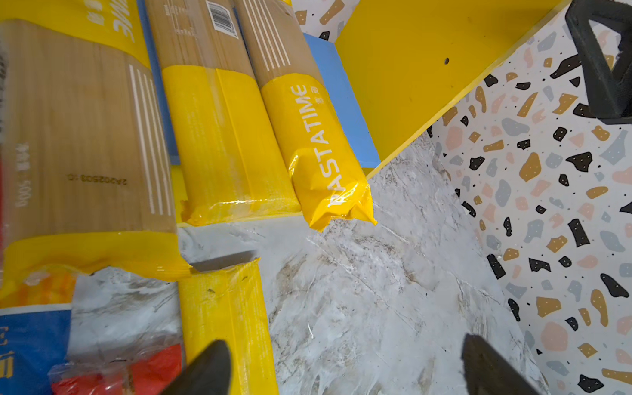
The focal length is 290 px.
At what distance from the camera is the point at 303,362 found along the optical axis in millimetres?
354

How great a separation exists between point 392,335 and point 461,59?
360 millimetres

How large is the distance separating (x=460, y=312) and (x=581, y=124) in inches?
17.08

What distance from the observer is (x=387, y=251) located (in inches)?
19.51

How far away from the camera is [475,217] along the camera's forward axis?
2.365ft

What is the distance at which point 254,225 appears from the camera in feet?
1.323

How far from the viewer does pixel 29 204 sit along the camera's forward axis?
0.152m

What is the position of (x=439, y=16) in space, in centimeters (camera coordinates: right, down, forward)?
(12.7, -17.3, 28.0)

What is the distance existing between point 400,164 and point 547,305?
1.443ft

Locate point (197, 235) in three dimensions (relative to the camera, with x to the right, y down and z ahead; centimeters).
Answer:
(-13.9, 4.2, 36.7)

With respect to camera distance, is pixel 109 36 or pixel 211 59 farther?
pixel 211 59

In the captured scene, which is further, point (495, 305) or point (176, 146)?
point (495, 305)

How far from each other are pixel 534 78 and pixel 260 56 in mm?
633

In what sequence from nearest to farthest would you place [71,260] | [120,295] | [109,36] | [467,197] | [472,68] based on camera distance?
[71,260] → [109,36] → [472,68] → [120,295] → [467,197]

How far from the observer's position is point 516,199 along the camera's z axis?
2.085 feet

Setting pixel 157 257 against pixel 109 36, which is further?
pixel 109 36

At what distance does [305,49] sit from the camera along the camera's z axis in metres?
0.331

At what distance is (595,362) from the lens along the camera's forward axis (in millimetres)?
527

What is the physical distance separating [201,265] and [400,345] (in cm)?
30.1

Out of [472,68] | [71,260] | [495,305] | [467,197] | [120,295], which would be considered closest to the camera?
[71,260]

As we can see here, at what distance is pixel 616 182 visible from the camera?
48.9cm

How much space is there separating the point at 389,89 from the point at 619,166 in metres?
0.511

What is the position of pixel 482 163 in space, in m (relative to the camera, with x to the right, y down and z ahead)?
(0.430, -0.081, 0.699)
